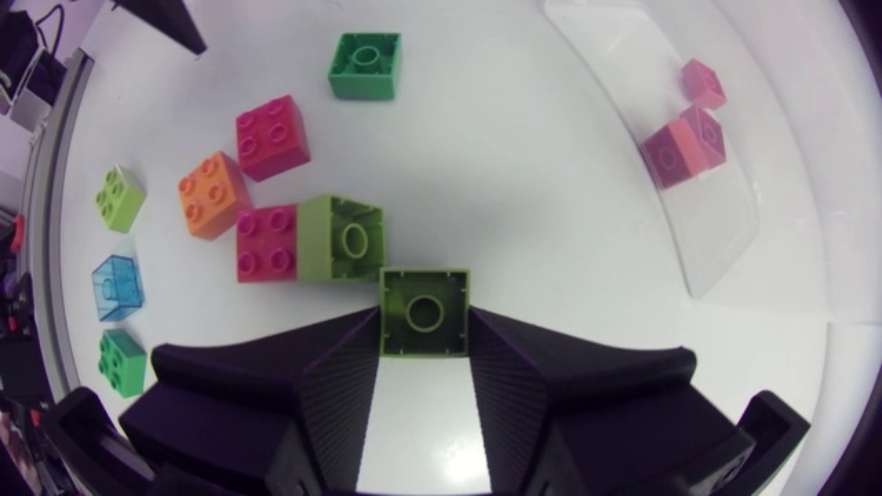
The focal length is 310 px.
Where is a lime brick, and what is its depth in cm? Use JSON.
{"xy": [423, 294], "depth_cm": 10.4}
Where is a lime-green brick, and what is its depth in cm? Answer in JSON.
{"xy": [341, 243], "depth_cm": 10.9}
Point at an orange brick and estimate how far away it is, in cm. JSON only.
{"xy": [212, 192], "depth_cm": 11.9}
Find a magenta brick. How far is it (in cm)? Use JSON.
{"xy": [270, 132], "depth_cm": 12.4}
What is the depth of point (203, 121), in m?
0.148
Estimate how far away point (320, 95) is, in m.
0.153
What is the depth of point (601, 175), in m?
0.150
